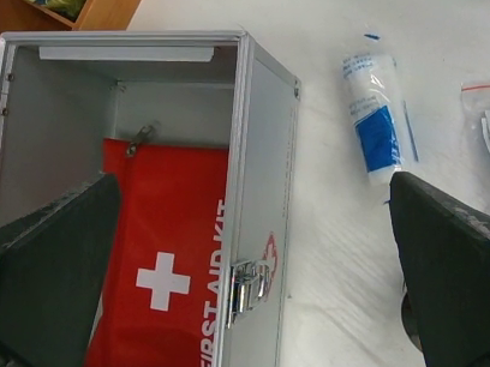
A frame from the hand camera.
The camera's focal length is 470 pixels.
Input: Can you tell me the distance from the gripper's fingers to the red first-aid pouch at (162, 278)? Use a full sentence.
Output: The distance from the fingertips to the red first-aid pouch at (162, 278) is 0.184m.
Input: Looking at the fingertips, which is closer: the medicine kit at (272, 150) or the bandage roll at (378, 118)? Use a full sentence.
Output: Comparing the medicine kit at (272, 150) with the bandage roll at (378, 118), the fingertips are nearer to the medicine kit.
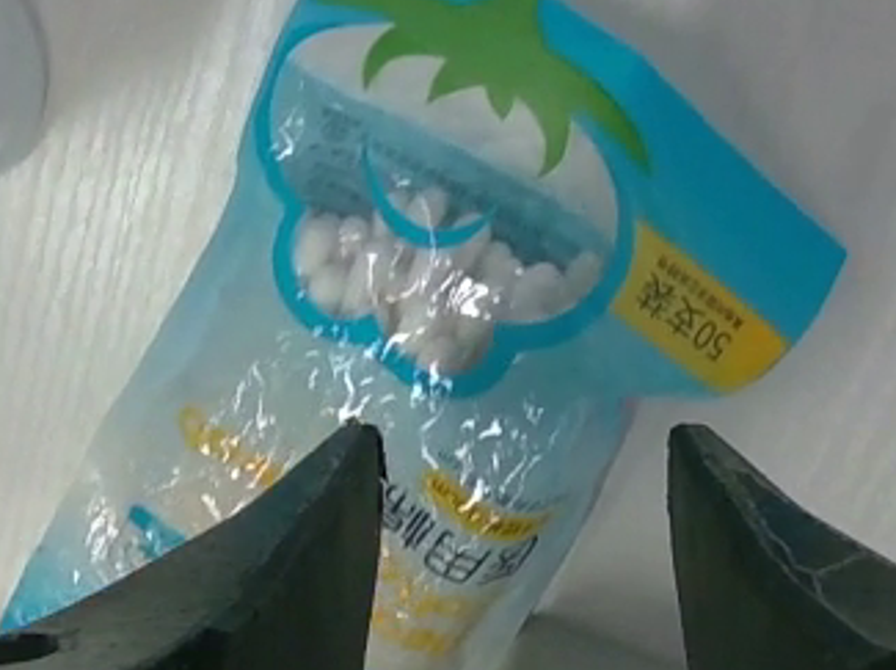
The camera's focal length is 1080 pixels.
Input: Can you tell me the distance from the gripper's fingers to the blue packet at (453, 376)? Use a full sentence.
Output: The distance from the fingertips to the blue packet at (453, 376) is 0.020m.
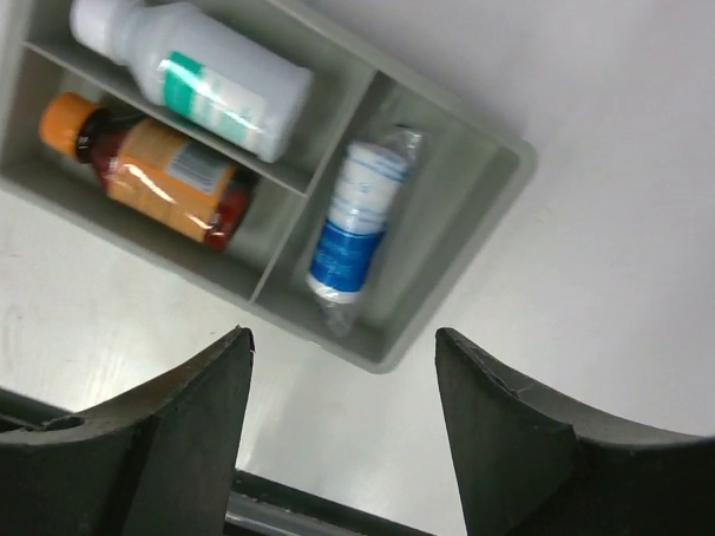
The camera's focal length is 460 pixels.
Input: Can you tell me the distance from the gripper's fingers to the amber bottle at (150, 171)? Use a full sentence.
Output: The distance from the fingertips to the amber bottle at (150, 171) is 0.127m.
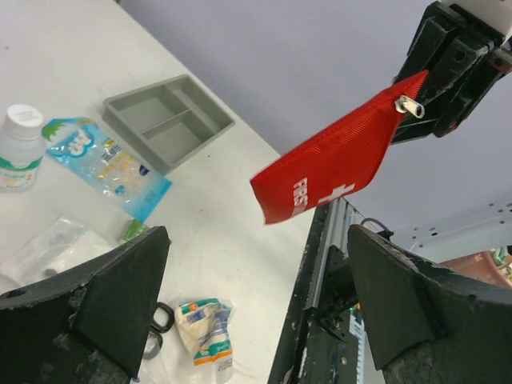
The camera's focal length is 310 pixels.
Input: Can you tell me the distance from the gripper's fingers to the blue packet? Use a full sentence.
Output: The distance from the fingertips to the blue packet is 0.344m.
